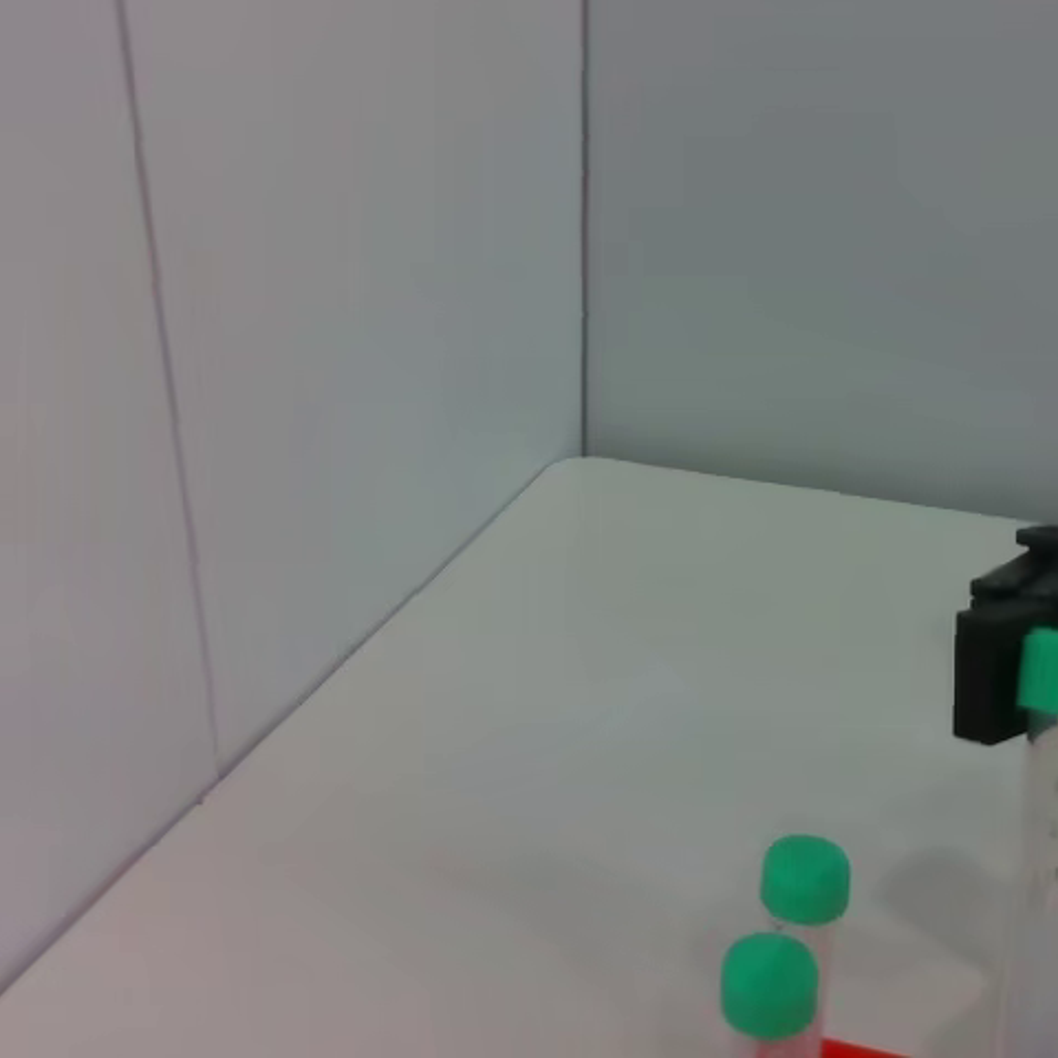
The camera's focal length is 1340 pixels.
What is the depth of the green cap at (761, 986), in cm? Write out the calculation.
Actual size ≈ 2.0 cm
Opposite edges: (721, 986), (816, 986)
Apparent size = 816 - 721 = 95 px
Distance from the camera = focal length · actual size / apparent size = 1340 · 2.0 / 95 = 28.2 cm
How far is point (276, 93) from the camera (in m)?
0.458
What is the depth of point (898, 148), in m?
0.701
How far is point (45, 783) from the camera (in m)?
0.417
